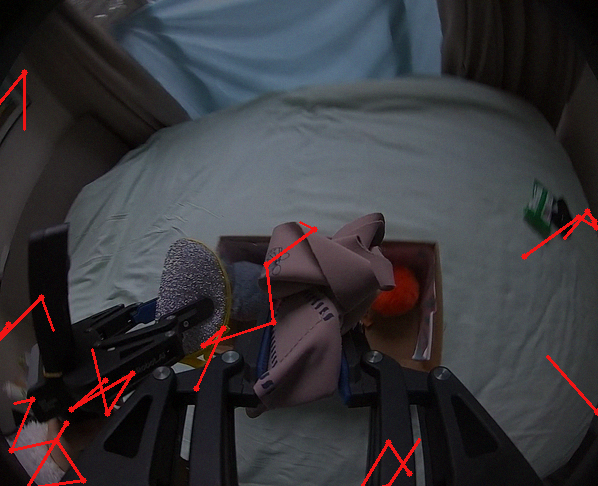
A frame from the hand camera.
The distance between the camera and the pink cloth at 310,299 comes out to 9.3 centimetres.
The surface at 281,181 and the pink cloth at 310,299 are 42.1 centimetres apart.
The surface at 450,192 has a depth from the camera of 34.2 centimetres.
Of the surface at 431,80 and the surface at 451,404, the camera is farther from the surface at 431,80.
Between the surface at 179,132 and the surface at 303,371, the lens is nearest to the surface at 303,371.
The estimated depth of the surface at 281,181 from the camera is 47.5 centimetres.
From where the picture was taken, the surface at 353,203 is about 39.9 centimetres away.
